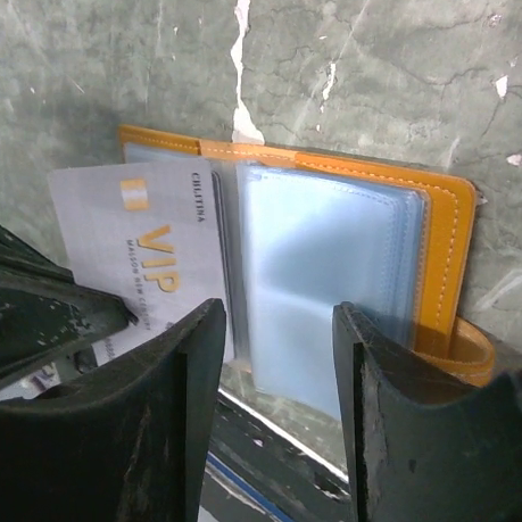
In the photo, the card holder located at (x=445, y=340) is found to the right of the gripper.
